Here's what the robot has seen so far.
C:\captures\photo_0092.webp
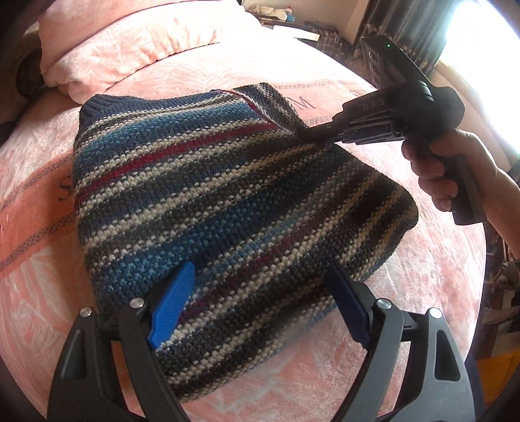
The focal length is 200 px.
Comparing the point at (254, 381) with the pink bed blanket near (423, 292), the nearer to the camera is the point at (254, 381).
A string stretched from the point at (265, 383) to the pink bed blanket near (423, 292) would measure 0.217 m.
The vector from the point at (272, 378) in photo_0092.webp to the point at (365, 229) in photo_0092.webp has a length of 0.144 m.
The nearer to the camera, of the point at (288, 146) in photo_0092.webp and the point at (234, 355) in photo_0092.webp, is the point at (234, 355) in photo_0092.webp.
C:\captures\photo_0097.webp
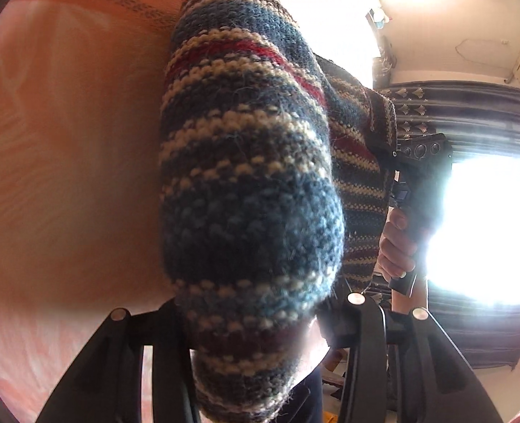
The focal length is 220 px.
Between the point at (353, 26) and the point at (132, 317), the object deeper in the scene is the point at (353, 26).
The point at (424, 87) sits 1.670 m from the camera.
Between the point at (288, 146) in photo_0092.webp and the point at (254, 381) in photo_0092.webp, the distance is 0.204 m.
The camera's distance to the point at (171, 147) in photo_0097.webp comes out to 0.066 m.
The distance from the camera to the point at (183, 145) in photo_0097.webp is 0.064 m.
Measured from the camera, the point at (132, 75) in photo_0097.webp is 0.088 m away.
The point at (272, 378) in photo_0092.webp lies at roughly 0.120 m from the camera.
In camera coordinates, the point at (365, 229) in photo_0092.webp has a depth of 0.145 m.
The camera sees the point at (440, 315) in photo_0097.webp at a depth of 1.650 m.
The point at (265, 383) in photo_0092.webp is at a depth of 0.116 m.
